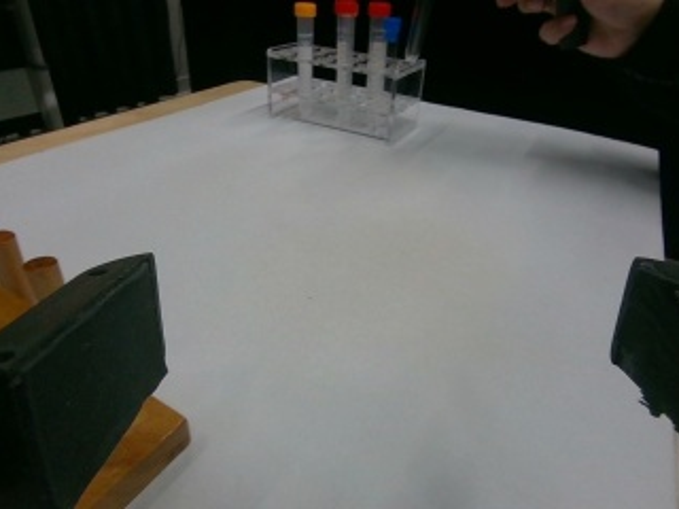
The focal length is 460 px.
How far is pixel (172, 346) away from pixel (627, 121)? Give it in millimetres. Leave out the unit.
601
In terms of distance from the camera, by what margin does pixel (145, 41) exceed pixel (627, 121)? Give it in millimetres. Leave out the unit.
1814
checking depth order, pixel (291, 391) or pixel (185, 312) nearer the camera?
pixel (291, 391)
Please identify which of pixel (172, 346) and pixel (576, 198) is nearest the camera.
pixel (172, 346)
how about pixel (597, 196), is it farther than 160 millimeters from the camera
yes
